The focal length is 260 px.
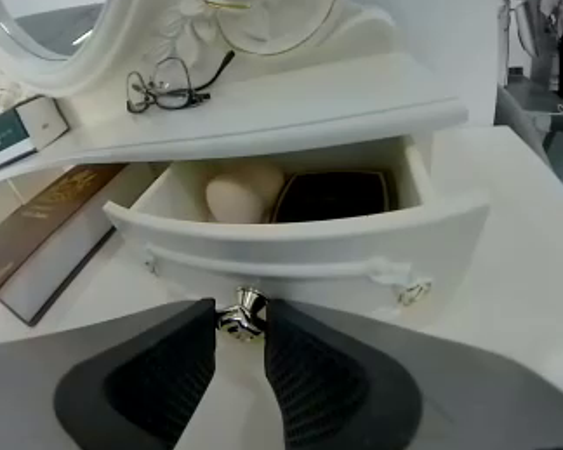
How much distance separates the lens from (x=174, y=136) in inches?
5.48

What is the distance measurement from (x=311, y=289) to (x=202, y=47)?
0.231m

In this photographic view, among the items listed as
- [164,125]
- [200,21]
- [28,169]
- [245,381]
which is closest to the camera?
[245,381]

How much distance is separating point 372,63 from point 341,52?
1.27 inches

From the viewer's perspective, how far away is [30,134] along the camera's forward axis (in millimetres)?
248

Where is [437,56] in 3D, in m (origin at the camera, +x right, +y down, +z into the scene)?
(0.154, -0.151, 0.202)

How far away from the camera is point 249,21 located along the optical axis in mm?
177

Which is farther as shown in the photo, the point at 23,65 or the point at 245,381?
the point at 23,65

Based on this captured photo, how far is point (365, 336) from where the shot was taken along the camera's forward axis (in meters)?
0.083

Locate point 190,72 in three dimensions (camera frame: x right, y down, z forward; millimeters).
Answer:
(-90, -153, 224)

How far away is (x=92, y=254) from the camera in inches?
8.44

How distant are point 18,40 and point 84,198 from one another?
0.366m

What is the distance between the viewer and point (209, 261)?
0.113 m

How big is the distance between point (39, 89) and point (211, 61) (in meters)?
0.308

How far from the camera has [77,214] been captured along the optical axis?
196 millimetres

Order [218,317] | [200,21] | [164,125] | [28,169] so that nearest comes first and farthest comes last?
[218,317] → [164,125] → [200,21] → [28,169]

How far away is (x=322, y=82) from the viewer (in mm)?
155

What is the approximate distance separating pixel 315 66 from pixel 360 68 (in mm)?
51

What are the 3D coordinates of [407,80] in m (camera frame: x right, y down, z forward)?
(0.072, -0.076, 0.126)

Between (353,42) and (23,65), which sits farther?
(23,65)

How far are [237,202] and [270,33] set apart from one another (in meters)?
0.152

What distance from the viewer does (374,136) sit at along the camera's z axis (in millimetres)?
104
